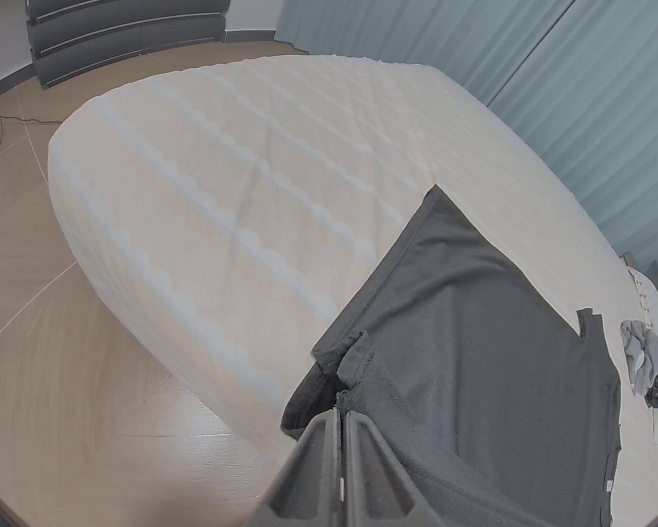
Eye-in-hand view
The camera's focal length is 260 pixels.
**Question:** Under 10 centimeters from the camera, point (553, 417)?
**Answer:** no

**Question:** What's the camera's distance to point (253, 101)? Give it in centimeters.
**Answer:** approx. 33 centimeters

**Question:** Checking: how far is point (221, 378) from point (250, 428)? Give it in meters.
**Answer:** approx. 0.05 meters

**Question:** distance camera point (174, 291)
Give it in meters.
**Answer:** approx. 0.18 meters

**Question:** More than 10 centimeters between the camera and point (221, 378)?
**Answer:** yes

